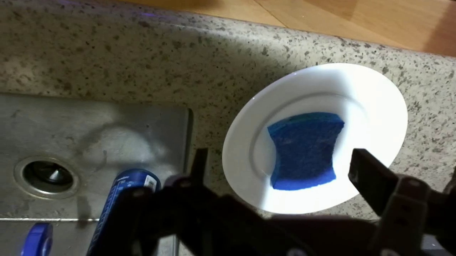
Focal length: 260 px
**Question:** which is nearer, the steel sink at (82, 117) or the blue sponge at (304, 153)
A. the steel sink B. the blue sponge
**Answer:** B.

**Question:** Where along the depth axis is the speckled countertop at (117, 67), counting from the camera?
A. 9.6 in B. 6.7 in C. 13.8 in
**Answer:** A.

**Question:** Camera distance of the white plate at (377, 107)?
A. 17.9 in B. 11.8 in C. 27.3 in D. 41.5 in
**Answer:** B.

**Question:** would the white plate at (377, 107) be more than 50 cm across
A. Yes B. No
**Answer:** B.

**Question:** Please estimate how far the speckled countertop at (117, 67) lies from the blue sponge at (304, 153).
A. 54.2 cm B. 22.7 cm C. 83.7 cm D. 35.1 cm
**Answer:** B.

